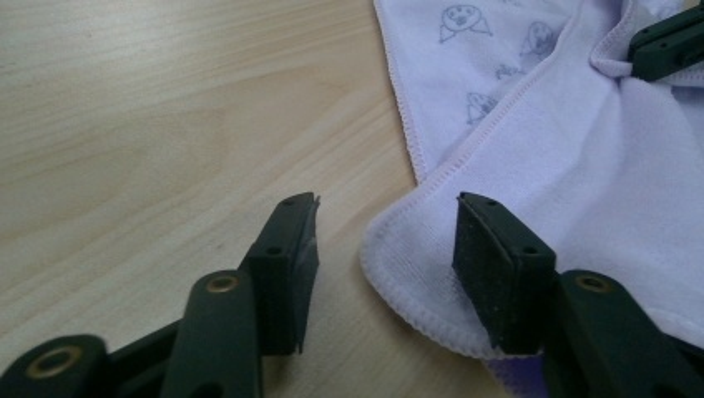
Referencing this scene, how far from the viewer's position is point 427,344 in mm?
99

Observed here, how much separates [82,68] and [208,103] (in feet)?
0.14

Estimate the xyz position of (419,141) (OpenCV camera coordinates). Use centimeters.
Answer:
(2.8, -2.4, 15.1)

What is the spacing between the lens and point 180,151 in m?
0.12

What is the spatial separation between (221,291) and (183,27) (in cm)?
13.4

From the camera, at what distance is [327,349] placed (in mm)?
106

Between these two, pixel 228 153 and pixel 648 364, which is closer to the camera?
pixel 648 364

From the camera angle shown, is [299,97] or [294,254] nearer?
[294,254]

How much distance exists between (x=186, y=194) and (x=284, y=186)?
1.27 inches

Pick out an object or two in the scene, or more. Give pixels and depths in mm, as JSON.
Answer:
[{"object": "white printed towel", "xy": [530, 156], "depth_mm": 165}]

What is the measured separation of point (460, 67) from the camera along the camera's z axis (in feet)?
0.62

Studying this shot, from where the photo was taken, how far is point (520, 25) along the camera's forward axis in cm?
21.0

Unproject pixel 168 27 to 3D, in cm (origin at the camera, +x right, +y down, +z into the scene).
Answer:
(-7.7, -7.2, 15.0)

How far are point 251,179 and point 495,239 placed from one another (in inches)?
3.30

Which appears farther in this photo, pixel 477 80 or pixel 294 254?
pixel 477 80

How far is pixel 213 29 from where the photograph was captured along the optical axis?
0.516 ft

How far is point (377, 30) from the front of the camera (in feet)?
0.64

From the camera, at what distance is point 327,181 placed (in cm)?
13.6
